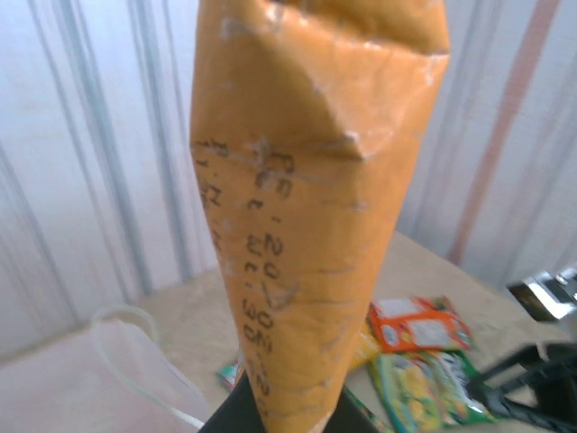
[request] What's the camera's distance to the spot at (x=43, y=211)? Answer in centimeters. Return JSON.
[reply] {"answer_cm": 52.1}
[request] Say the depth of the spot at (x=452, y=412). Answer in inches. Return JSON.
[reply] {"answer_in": 19.4}
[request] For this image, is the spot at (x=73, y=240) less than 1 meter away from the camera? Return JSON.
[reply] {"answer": true}
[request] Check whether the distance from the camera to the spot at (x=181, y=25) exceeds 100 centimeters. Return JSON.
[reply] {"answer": false}
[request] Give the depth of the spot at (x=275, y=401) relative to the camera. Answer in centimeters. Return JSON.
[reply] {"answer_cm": 6.5}
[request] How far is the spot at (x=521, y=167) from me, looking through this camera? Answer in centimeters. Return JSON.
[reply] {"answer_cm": 68.3}
